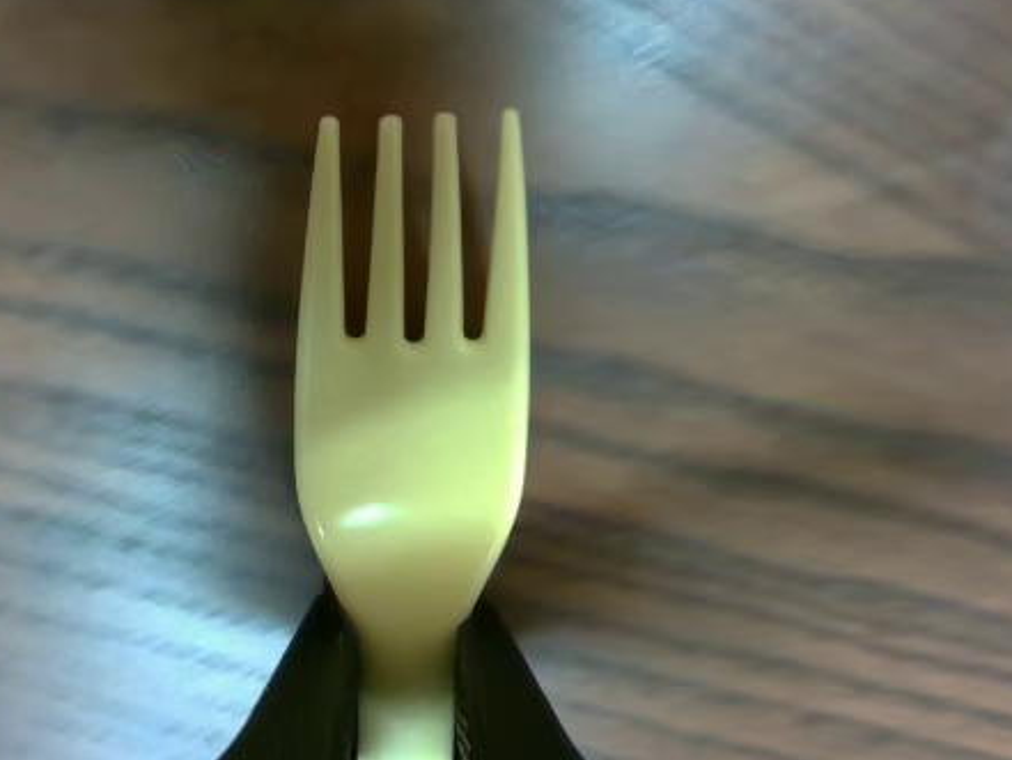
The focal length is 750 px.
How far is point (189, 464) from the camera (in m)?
0.09
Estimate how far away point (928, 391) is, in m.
0.09
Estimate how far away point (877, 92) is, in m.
0.07
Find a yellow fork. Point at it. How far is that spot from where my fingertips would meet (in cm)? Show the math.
Where the fingertips would meet: at (407, 630), depth ≈ 9.5 cm
Yellow fork: at (409, 407), depth ≈ 8.1 cm
Ahead = object depth - fingertip depth = 8.1 - 9.5 = -1.4 cm
Right of the fingertips ≈ 0.0 cm
Down from the fingertips ≈ -2.9 cm
Total distance = √(ahead² + right² + down²) = √((-1.4)² + 0.0² + (-2.9)²) = 3.2 cm
